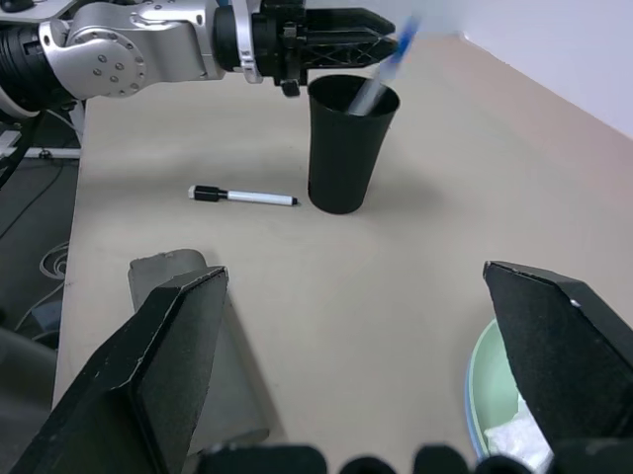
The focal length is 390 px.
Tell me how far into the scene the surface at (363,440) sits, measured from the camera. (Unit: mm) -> roughly 229mm
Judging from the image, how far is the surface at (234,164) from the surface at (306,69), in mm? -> roughly 146mm
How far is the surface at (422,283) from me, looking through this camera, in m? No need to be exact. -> roughly 0.32m
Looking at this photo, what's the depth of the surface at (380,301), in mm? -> roughly 302mm
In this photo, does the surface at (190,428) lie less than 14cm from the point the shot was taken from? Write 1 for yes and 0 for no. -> 1
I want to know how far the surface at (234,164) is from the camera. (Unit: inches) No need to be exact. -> roughly 16in
